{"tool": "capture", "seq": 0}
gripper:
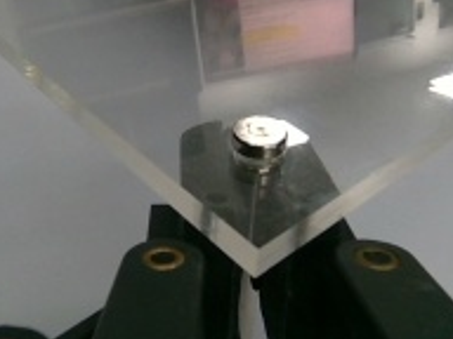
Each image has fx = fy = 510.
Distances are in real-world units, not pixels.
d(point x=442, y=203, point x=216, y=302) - 5 inches
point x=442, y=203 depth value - 7 inches
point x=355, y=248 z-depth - 3 inches
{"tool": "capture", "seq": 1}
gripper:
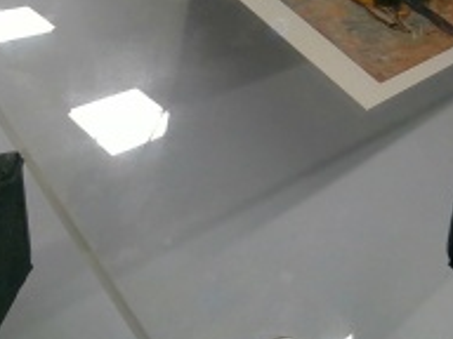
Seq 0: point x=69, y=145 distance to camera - 6 inches
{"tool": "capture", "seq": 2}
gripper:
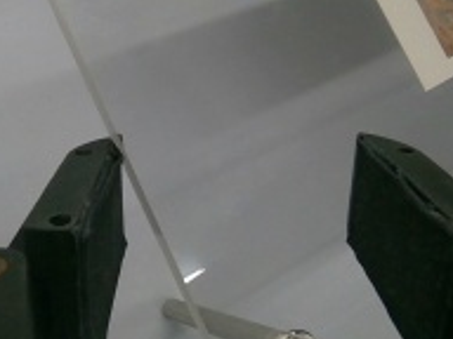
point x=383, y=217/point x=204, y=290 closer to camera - point x=383, y=217
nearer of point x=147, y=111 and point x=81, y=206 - point x=81, y=206
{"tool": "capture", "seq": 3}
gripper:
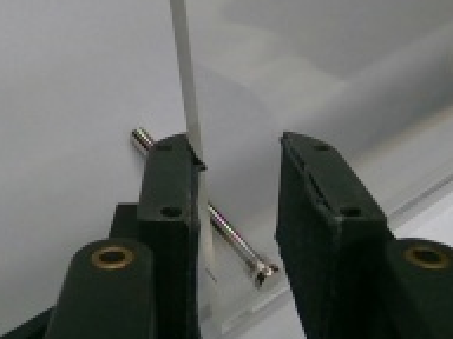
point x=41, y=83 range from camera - 7 inches
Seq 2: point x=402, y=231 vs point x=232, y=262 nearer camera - point x=402, y=231
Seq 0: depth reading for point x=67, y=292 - 5 inches
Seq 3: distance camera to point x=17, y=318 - 5 inches
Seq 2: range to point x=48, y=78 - 8 inches
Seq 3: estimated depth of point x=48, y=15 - 8 inches
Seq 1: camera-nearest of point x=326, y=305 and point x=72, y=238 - point x=72, y=238
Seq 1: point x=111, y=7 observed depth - 7 inches
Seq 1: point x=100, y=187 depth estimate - 6 inches
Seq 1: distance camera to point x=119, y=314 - 5 inches
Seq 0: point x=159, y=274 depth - 3 inches
